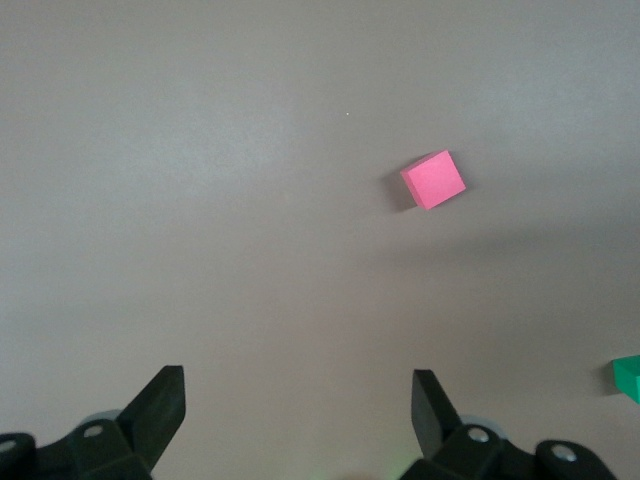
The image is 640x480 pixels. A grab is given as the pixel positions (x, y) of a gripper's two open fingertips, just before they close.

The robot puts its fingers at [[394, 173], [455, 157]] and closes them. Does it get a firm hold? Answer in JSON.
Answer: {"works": true}

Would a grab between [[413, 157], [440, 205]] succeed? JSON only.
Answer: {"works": true}

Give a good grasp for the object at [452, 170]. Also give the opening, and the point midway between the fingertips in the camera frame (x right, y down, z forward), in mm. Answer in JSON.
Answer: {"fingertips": [[418, 150], [440, 208]], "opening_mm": 88, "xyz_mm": [151, -91, 546]}

